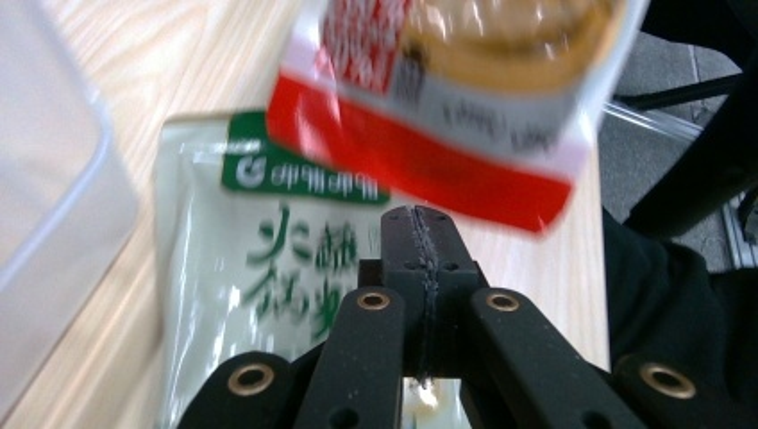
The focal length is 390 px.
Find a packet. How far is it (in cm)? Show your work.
Pixel: (428, 99)
Opposite edges: (287, 52), (582, 117)
Span in pixels = sqrt((582 - 287)**2 + (117 - 52)**2) = 302 px
Real span ~ 8.8 cm
Depth = focal length * real span / span in pixels = 390 * 8.8 / 302 = 11.4 cm
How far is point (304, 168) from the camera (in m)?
0.17
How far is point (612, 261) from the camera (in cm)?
25.8
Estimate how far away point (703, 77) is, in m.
1.40
